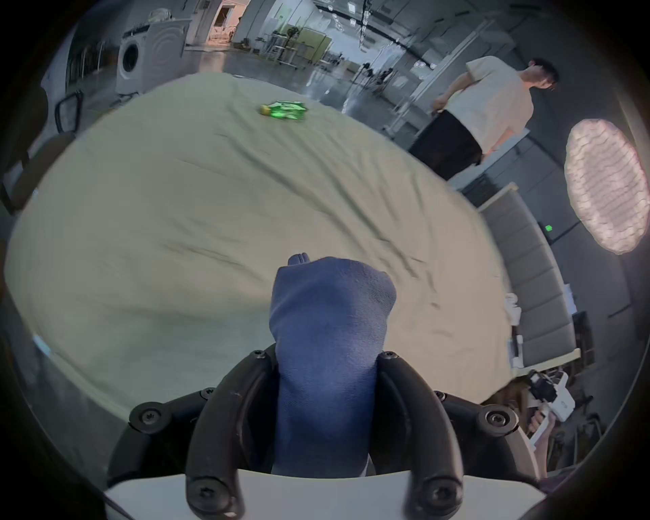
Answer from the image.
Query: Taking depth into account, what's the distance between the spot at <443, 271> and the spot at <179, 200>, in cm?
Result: 61.9 centimeters
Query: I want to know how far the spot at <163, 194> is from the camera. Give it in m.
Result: 0.224 meters
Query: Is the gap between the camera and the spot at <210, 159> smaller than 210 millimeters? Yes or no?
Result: no
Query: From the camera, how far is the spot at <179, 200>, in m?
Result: 0.233 meters
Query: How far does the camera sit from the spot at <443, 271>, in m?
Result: 0.476 meters
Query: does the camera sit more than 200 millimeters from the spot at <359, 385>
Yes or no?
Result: no
